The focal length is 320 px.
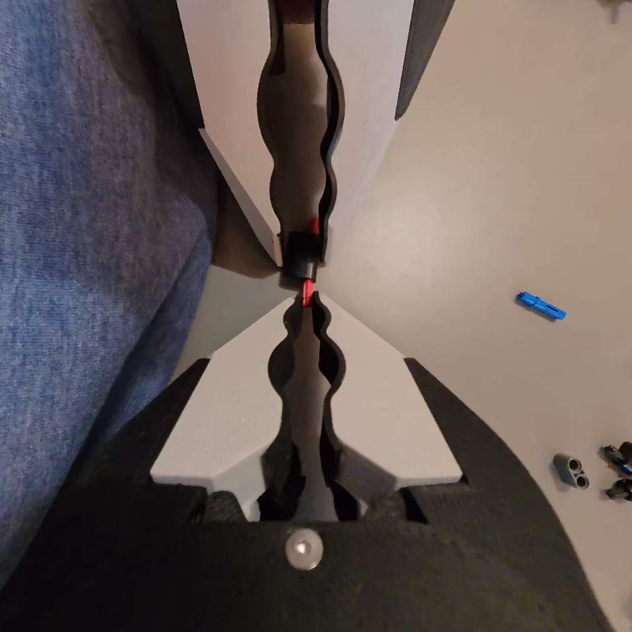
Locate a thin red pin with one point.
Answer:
[307,291]

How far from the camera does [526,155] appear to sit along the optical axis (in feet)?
0.610

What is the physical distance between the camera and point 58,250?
8.2 centimetres

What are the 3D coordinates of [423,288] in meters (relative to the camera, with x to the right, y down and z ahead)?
(0.054, -0.013, 0.166)

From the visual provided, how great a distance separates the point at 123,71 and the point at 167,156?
29mm

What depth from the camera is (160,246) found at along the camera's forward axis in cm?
10.9

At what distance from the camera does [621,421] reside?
0.542ft

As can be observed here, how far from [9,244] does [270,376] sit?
0.071 meters

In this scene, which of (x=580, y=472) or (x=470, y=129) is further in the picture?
(x=470, y=129)

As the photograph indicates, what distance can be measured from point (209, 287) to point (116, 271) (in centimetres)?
6.3

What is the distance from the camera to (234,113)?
10.7 cm

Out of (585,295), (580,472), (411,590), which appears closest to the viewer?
(411,590)

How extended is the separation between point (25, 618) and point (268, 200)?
0.123m

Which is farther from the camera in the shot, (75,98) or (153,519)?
(75,98)

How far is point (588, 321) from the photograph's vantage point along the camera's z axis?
173 millimetres

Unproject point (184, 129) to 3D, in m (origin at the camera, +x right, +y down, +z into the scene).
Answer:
(-0.054, -0.076, 0.133)

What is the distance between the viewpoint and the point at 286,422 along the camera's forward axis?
7.5 centimetres

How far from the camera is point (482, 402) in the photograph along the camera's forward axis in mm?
159
